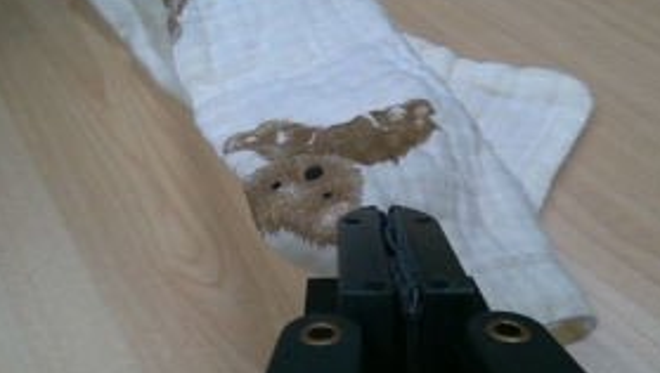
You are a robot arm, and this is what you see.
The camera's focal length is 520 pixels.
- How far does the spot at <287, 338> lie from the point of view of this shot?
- 68 millimetres.
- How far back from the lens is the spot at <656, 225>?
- 182 millimetres.
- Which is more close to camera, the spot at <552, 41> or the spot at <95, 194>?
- The spot at <95, 194>.
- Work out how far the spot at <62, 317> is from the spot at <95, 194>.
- 52 millimetres.
